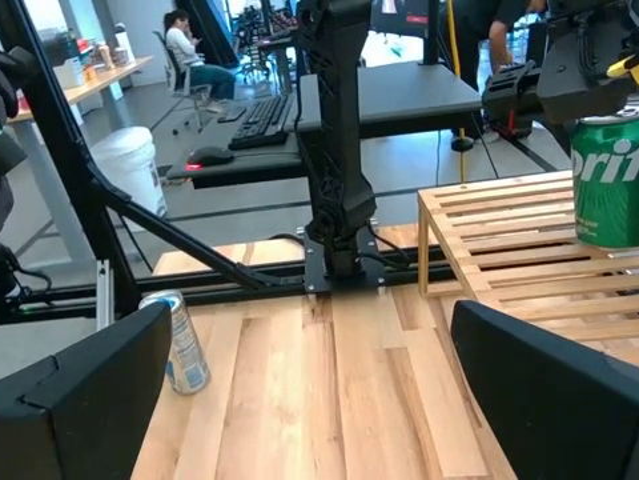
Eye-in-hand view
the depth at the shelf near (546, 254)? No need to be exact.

44 cm

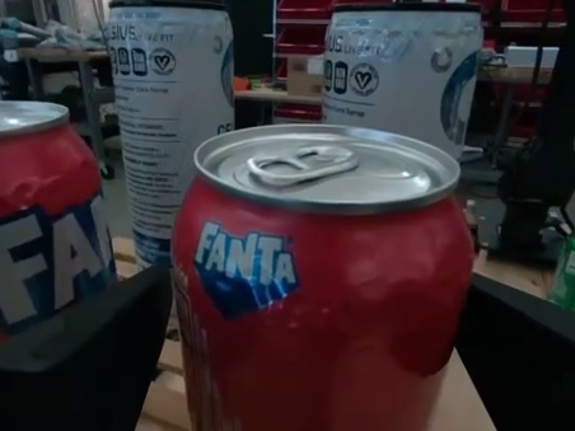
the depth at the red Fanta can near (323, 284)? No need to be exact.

7 cm

